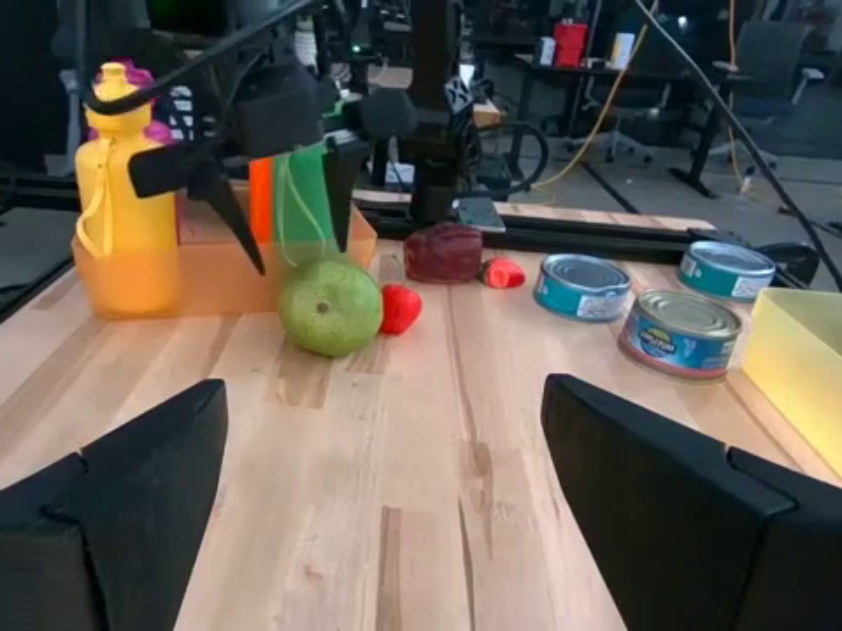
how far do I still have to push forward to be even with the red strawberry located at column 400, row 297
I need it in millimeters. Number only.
359
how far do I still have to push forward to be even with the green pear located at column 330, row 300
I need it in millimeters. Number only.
294
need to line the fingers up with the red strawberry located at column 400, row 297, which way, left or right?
right
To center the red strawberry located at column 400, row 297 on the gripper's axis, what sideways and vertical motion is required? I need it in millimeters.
right: 35, down: 104
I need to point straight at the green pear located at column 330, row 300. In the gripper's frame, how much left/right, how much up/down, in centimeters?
left: 2.2, down: 8.4
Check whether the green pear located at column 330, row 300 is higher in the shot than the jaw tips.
yes
